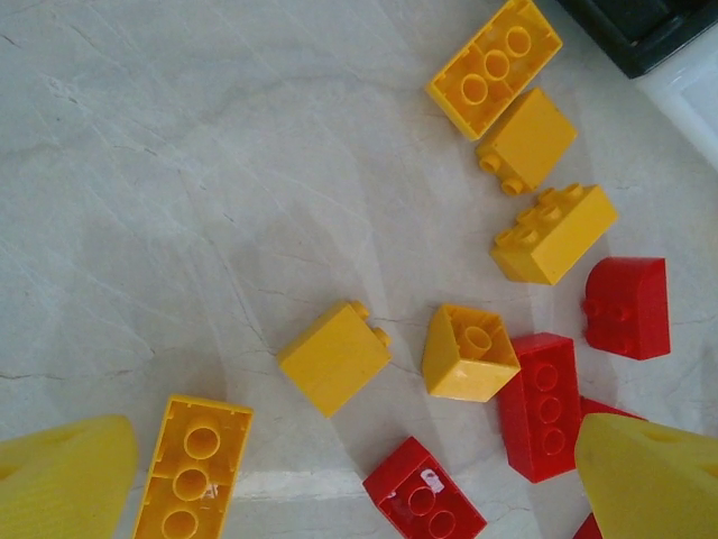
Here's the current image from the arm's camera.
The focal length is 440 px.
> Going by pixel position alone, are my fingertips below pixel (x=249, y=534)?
no
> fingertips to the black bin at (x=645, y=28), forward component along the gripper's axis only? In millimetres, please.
152 mm
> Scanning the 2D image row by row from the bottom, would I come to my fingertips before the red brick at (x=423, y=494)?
no
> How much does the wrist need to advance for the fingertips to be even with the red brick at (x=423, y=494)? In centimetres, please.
6.1 cm
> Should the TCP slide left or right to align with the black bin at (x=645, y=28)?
right
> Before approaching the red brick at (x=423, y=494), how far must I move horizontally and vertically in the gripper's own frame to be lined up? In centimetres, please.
3.0 cm to the right and 10.0 cm down
